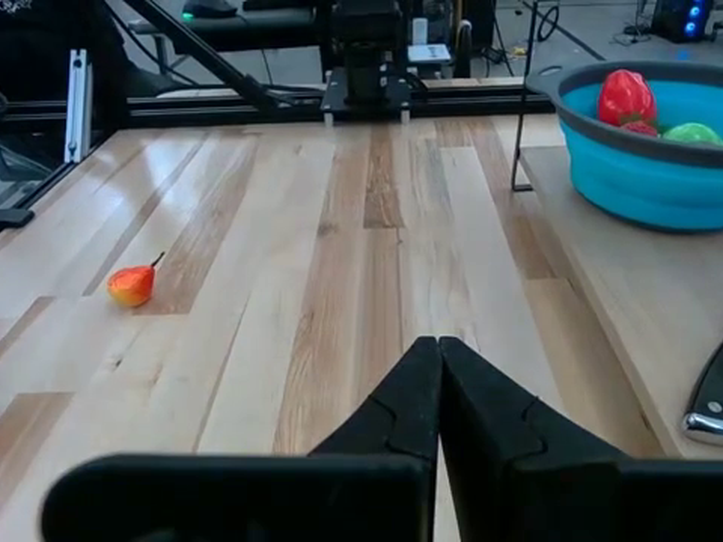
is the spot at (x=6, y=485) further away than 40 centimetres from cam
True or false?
False
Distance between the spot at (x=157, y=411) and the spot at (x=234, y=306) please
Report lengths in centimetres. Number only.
10.2
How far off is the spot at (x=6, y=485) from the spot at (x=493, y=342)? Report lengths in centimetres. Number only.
30.3
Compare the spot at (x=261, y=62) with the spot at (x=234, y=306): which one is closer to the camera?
spot at (x=234, y=306)
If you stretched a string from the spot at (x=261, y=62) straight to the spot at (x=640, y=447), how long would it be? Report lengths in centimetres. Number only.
103.5
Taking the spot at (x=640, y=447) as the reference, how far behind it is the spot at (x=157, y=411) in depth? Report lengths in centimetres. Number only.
4.8
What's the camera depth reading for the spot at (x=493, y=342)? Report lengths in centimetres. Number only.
34.0
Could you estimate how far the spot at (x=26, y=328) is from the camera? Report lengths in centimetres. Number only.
38.8
